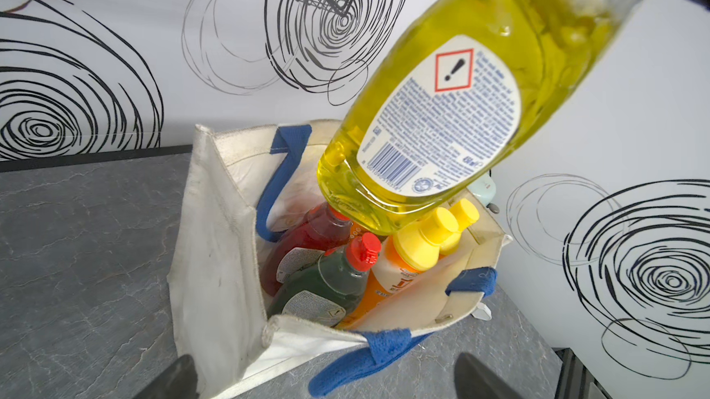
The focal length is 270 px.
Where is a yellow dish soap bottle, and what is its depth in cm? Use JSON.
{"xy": [489, 61], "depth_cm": 12.4}
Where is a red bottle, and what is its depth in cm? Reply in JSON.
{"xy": [323, 228], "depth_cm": 29.8}
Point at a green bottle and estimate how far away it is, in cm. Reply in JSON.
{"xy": [320, 293], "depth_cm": 28.7}
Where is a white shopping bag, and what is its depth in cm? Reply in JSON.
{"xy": [244, 347], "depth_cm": 16.4}
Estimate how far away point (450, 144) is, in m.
0.147
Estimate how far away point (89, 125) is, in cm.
40.1
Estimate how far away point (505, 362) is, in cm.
53.6
